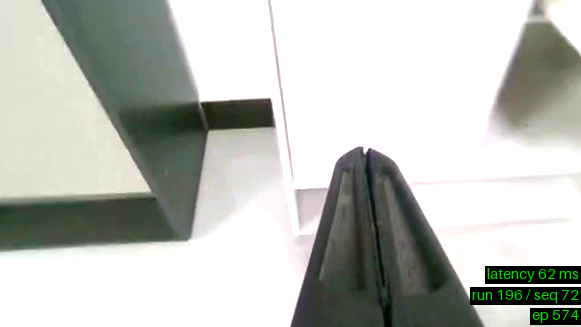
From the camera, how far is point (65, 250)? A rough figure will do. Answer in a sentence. Point (65, 250) sits about 68 centimeters away.
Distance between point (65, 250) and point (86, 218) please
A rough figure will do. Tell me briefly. Close to 6 centimeters.
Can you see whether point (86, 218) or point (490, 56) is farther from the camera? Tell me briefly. Looks like point (86, 218).
